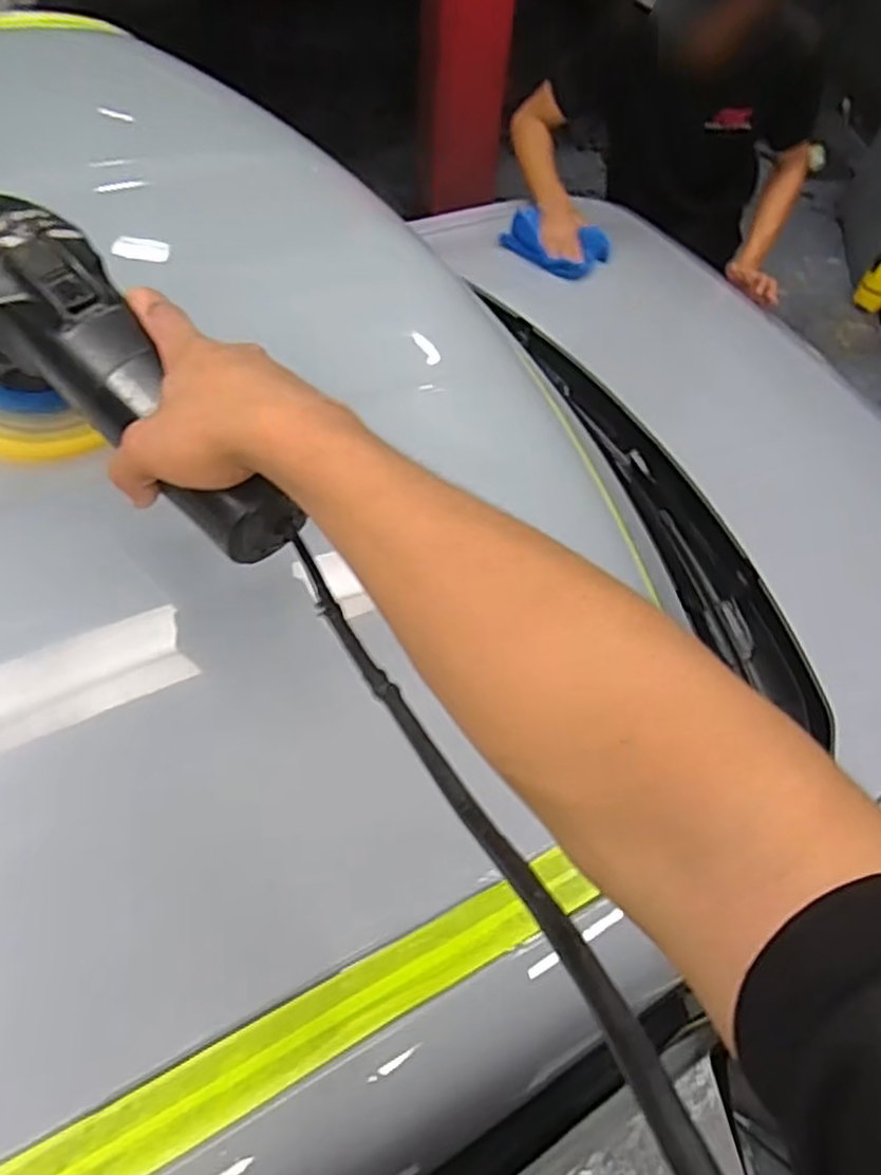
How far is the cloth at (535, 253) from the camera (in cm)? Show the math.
Opposite edges: (507, 229), (606, 261)
Actual span ~ 20.9 cm
Span in pixels = sqrt((606 - 507)**2 + (261 - 229)**2) = 104 px
Focal length ~ 720 px
Distance = focal length * actual span / span in pixels = 720 * 20.9 / 104 = 144.7 cm
